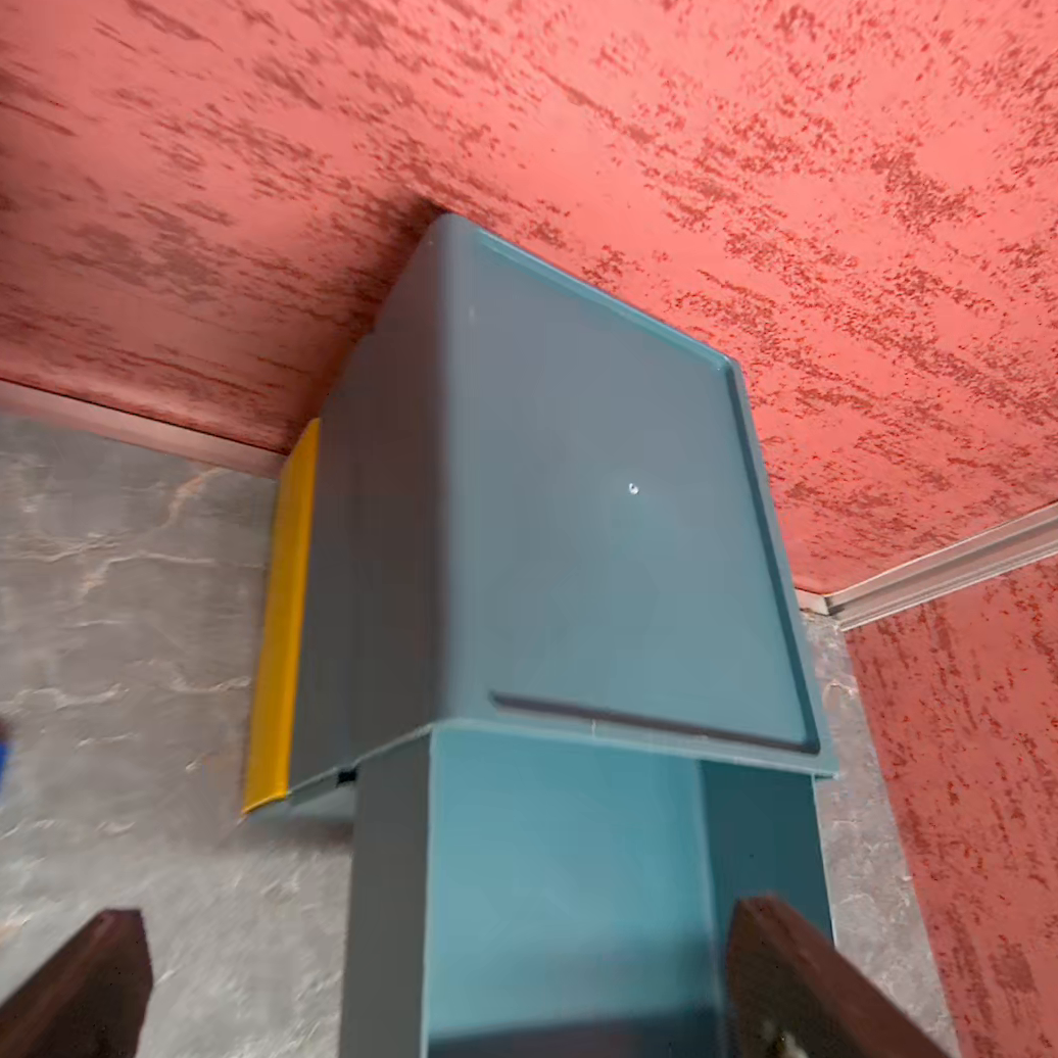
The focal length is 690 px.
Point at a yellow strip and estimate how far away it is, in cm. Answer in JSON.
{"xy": [267, 779], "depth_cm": 33.1}
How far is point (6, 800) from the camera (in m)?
0.324
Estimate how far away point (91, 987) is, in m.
0.080
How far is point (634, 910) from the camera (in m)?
0.295
